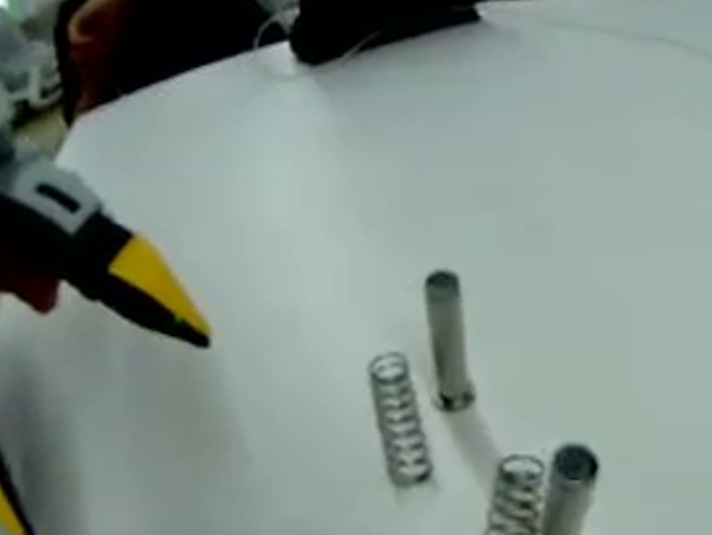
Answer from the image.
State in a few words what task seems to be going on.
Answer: Handling or assembling small metal parts.
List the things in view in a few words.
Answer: Coil springs, metal pins, white table, black and yellow gripper tip, dark items at the table's edge.
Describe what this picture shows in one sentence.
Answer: A black and yellow gripper tip hovers over a white table where two metal coil springs and two metal pins stand upright.
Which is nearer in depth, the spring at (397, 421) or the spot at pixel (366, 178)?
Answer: spring at (397, 421)
